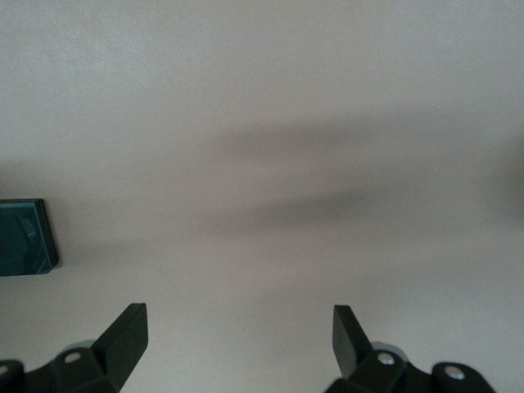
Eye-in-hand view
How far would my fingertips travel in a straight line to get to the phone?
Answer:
294 mm
